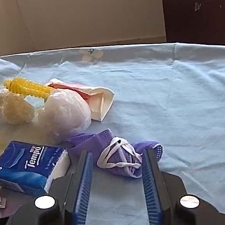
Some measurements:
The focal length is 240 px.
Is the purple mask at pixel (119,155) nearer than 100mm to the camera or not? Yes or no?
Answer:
no
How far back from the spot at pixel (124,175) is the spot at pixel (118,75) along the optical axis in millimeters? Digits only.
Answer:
151
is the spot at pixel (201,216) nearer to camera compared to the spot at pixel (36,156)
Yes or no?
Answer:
yes
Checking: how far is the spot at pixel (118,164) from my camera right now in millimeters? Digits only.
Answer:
224
